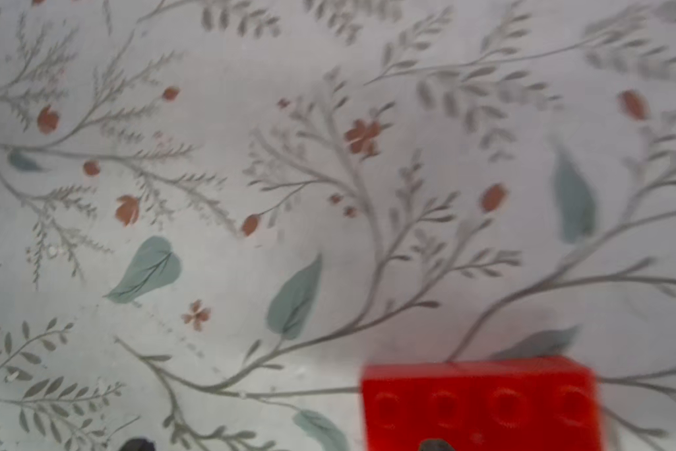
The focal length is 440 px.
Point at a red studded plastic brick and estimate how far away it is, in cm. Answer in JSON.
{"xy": [511, 411], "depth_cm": 12.0}
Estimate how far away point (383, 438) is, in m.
0.127
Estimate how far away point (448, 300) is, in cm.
14.8
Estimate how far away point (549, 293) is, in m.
0.141
